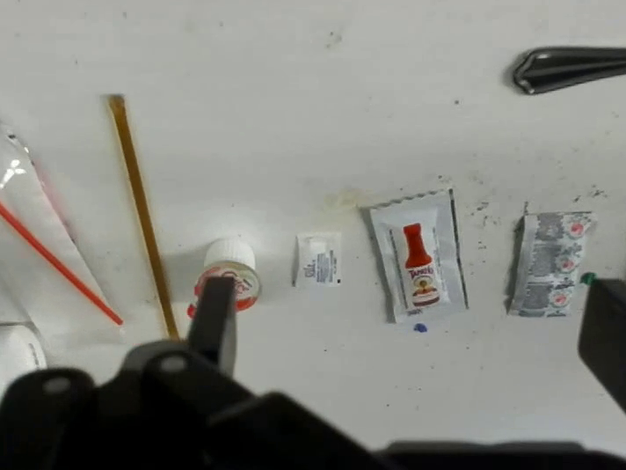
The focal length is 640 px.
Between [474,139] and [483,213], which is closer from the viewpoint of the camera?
[474,139]

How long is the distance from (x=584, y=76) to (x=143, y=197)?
8.71 inches

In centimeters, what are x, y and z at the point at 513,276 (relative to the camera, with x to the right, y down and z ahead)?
(11.4, 2.4, 37.3)

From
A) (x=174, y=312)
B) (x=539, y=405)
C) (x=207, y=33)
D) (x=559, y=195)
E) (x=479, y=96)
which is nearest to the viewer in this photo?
(x=207, y=33)

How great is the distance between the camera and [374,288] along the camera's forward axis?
375 mm

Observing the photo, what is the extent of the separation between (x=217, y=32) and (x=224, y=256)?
4.45 inches

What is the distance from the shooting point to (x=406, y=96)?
30.6 cm

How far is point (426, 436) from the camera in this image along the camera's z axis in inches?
17.96

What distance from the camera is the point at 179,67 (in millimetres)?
295

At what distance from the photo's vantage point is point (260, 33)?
0.29 meters

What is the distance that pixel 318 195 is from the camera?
33.8 cm

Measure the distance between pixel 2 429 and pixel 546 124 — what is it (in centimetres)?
28.5

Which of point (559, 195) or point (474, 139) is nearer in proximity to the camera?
point (474, 139)

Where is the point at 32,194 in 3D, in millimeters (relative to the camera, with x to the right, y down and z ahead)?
(-142, -21, 321)

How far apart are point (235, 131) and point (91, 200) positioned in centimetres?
8.7

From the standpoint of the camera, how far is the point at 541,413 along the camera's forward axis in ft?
1.45

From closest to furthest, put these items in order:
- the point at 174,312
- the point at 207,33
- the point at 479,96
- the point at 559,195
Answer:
the point at 207,33
the point at 479,96
the point at 559,195
the point at 174,312

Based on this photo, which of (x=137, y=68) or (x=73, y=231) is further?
(x=73, y=231)

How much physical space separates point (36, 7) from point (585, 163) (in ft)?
0.88

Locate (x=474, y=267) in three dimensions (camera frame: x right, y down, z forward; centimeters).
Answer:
(9.1, 1.8, 36.8)

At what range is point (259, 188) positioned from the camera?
33.4 centimetres

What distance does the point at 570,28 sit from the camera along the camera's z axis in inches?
11.40

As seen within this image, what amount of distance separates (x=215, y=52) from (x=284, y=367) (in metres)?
0.21
